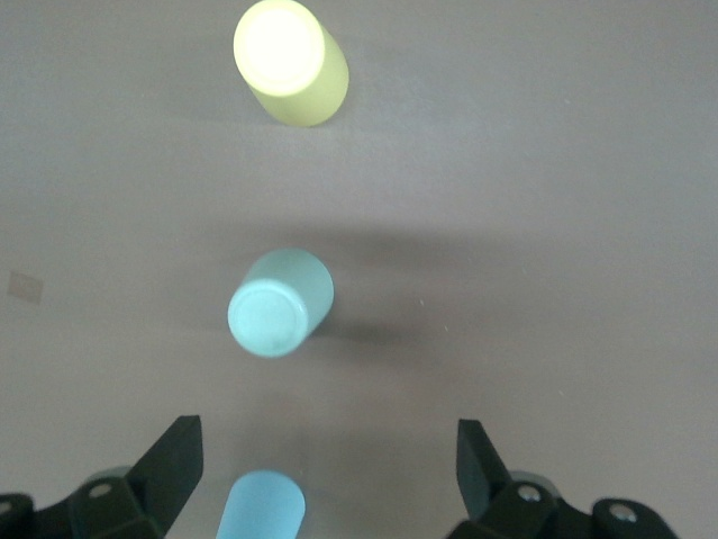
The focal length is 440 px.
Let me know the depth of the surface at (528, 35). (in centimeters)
33.0
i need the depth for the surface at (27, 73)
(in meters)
0.349
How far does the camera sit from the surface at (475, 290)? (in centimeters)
37.1
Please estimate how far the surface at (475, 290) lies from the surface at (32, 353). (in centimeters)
40.6
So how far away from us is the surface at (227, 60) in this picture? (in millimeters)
342
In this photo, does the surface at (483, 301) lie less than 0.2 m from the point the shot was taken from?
No
